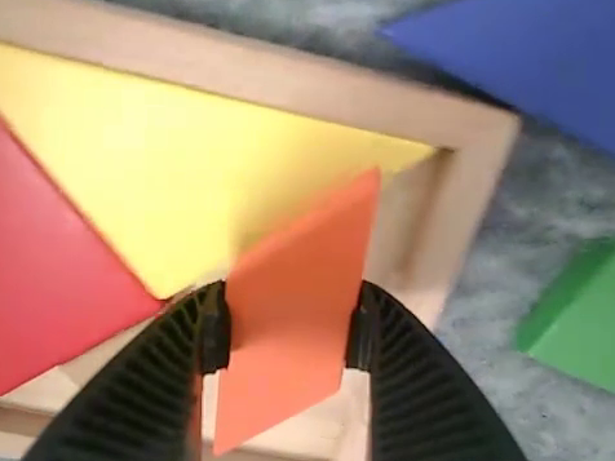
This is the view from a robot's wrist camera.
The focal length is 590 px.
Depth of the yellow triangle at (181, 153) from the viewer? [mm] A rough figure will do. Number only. 123
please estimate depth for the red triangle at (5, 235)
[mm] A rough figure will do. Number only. 131
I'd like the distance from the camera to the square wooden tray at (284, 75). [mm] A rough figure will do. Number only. 115
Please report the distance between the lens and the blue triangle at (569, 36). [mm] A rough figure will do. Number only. 113
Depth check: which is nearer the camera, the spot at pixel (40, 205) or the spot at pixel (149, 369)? spot at pixel (149, 369)
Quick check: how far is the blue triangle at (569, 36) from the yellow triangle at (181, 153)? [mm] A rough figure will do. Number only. 81
